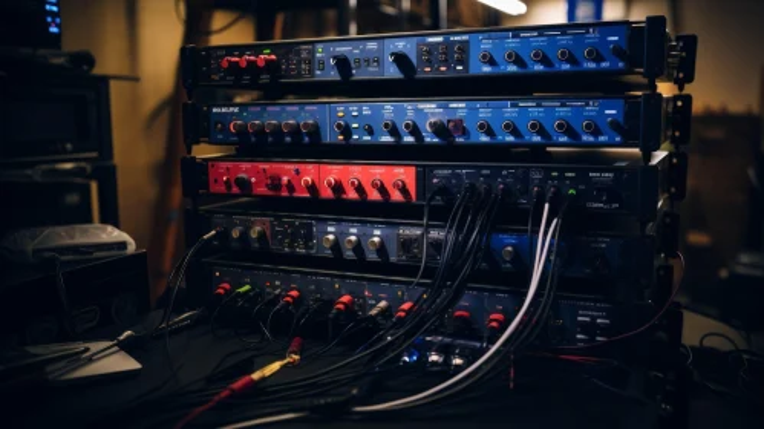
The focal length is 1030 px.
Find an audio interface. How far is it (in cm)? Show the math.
Location: (452, 54)
Edges: (186, 63), (691, 45)
Size in pixels = sqrt((691 - 186)**2 + (63 - 45)**2) = 505 px
Physical size ~ 48.3 cm
Depth = focal length * physical size / size in pixels = 1030 * 48.3 / 505 = 98.5 cm
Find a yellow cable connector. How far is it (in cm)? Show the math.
Location: (274, 368)
Edges: (251, 377), (299, 356)
Size in pixels = sqrt((299 - 251)**2 + (377 - 356)**2) = 52 px
Physical size ~ 4.8 cm
Depth = focal length * physical size / size in pixels = 1030 * 4.8 / 52 = 95.1 cm
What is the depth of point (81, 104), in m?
1.232
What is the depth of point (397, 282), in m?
1.023
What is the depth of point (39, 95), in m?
1.176
